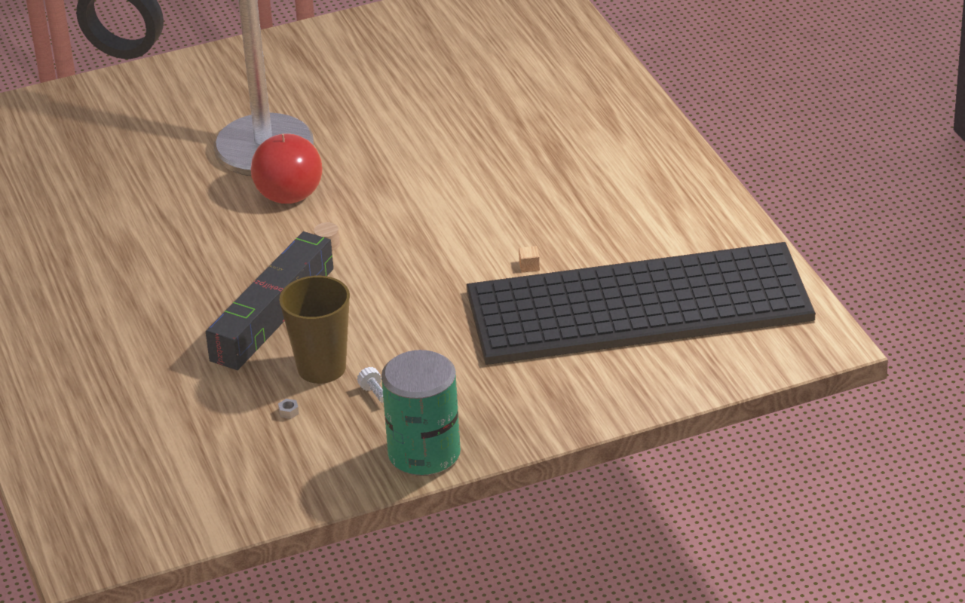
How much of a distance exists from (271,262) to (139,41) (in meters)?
0.352

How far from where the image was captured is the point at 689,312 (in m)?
2.884

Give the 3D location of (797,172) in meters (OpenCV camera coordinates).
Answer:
(0.499, -0.204, 4.273)

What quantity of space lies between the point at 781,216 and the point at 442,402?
161.5 cm

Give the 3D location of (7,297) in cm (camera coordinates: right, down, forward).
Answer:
(-52.6, -0.5, 298.4)

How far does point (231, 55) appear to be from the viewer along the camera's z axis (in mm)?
3356

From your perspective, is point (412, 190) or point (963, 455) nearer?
point (412, 190)

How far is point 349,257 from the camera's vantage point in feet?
9.893

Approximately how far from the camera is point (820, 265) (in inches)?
160.66

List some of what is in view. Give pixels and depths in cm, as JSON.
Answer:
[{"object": "block", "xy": [528, 258], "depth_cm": 296.8}, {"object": "can", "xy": [421, 412], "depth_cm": 266.4}]

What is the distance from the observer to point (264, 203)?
3.103 meters

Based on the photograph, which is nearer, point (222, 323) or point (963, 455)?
point (222, 323)

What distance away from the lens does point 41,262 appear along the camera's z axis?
3.032 metres

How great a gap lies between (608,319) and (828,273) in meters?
1.249

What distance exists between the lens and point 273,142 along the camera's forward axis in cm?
307.1

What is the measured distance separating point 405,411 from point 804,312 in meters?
0.481

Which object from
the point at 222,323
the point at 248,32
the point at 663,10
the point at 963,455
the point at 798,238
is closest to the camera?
the point at 222,323

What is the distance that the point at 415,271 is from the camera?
9.808ft
